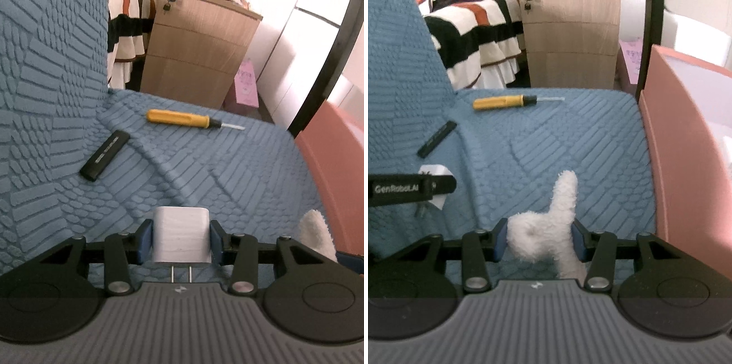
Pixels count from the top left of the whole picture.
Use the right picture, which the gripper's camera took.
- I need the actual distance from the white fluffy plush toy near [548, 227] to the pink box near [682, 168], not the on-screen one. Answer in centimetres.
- ~12.8cm
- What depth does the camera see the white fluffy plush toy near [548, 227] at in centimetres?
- Close to 13.2cm.
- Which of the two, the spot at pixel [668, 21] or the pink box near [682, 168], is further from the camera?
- I think the spot at pixel [668, 21].
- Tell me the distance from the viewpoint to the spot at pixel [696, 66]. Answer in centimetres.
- It's 23.1cm away.
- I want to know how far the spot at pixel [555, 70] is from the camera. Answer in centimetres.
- Approximately 85.7cm.
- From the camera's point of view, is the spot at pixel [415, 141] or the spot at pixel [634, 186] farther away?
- the spot at pixel [415, 141]
